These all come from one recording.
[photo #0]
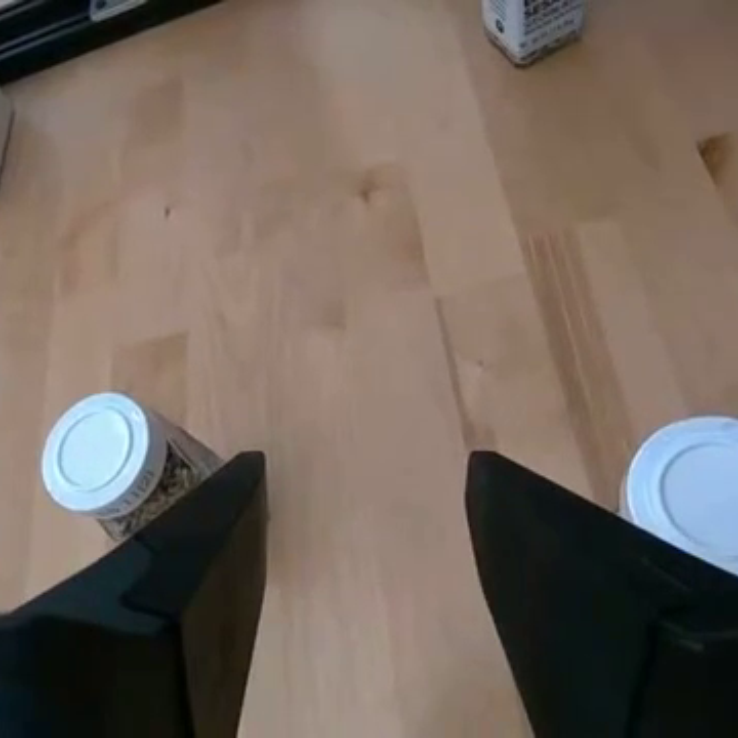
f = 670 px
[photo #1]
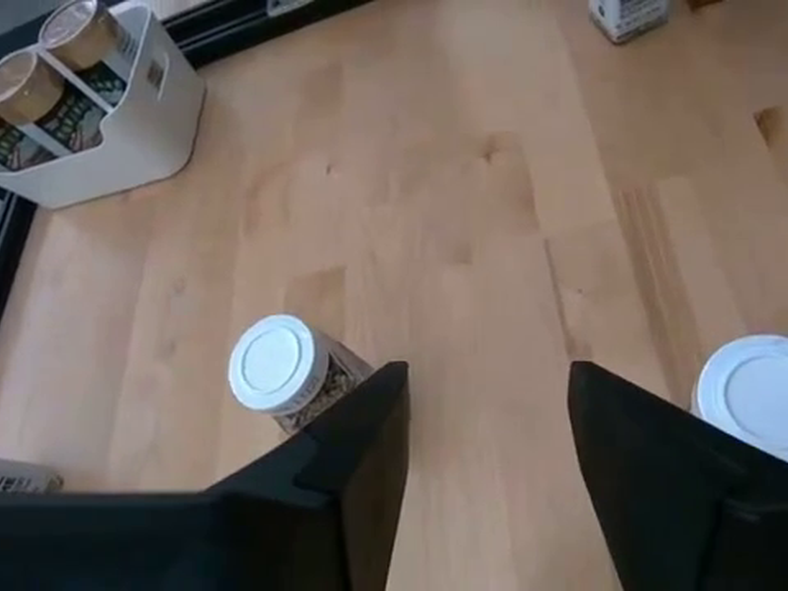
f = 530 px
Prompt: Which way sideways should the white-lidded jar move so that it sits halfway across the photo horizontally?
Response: left

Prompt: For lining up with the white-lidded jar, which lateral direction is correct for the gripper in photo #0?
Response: right

